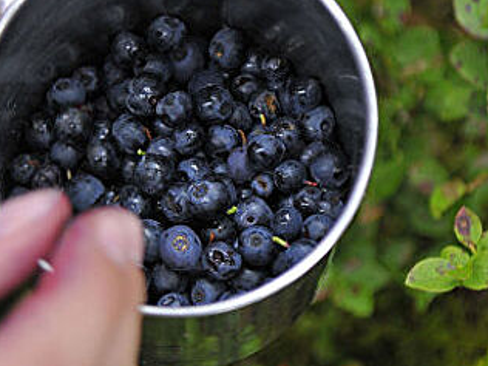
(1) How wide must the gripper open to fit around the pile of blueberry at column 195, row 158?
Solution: about 2.8 inches
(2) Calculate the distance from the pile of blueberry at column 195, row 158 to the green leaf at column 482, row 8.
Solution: about 3.8 inches
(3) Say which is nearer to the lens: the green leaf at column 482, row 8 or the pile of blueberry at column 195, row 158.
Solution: the pile of blueberry
